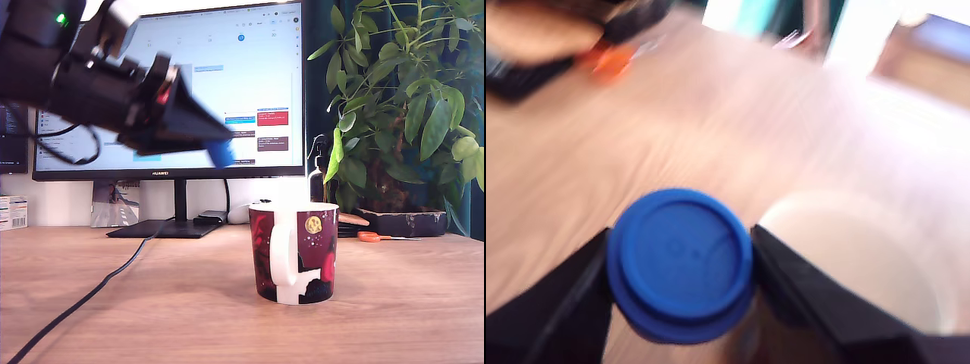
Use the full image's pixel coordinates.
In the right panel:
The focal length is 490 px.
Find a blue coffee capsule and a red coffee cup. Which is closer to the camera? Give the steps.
Blue coffee capsule: at (679, 263), depth: about 10.6 cm
Red coffee cup: at (864, 263), depth: about 24.5 cm
Compare the depths: 10.6 < 24.5
Answer: blue coffee capsule
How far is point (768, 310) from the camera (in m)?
0.110
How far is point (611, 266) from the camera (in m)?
0.106
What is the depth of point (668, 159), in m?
0.372
